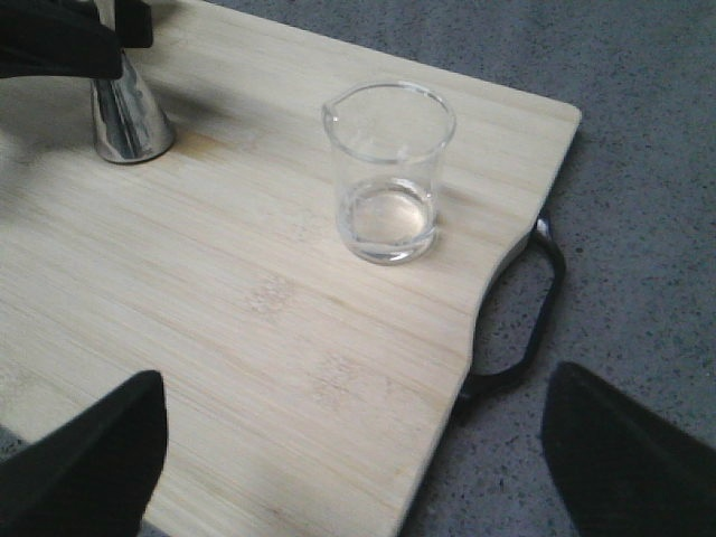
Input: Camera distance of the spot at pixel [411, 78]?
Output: It's 32.4 cm away.
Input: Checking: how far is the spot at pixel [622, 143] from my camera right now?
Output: Around 31.3 cm.
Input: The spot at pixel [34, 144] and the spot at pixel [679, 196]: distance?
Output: roughly 33.4 cm
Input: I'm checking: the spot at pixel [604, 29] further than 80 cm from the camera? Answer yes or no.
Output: no
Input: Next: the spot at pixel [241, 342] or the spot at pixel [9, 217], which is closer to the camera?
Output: Looks like the spot at pixel [241, 342].
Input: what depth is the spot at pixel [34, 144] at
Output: It's 28.5 cm away.
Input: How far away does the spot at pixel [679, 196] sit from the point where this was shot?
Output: About 28.6 cm from the camera.
